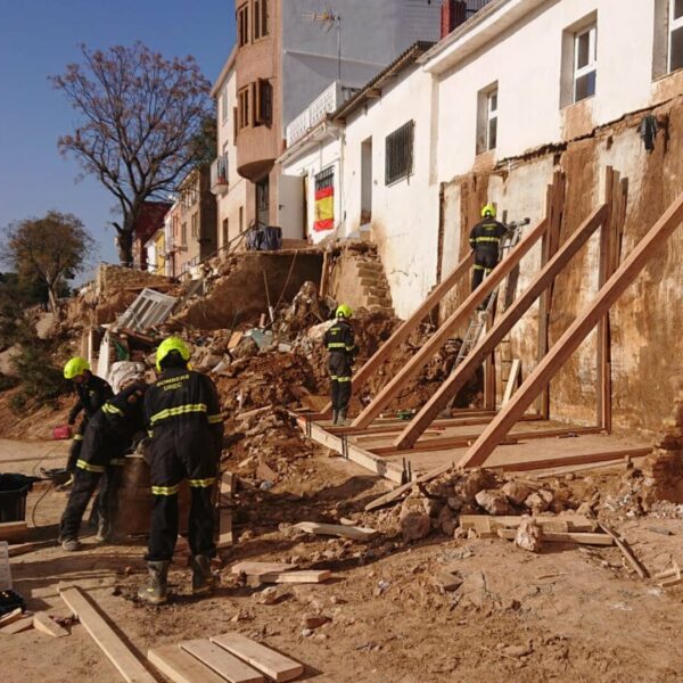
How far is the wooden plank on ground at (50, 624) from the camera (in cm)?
459.8
